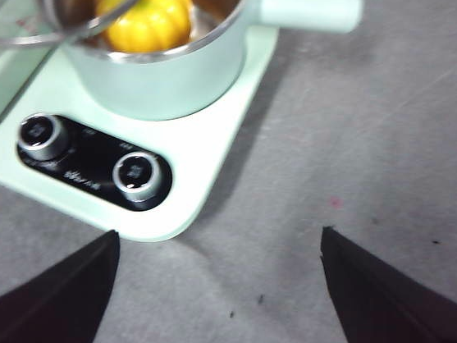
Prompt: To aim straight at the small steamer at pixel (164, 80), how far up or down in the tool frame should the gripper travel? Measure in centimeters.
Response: About 2.5 centimetres up.

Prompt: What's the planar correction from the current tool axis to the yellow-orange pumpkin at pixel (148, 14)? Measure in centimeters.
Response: It's 5.7 centimetres left and 6.7 centimetres up in the gripper's frame.

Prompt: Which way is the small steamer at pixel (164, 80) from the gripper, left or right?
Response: For the small steamer at pixel (164, 80), it's left.

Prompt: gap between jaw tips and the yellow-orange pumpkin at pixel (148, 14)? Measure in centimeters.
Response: approx 23.2 centimetres

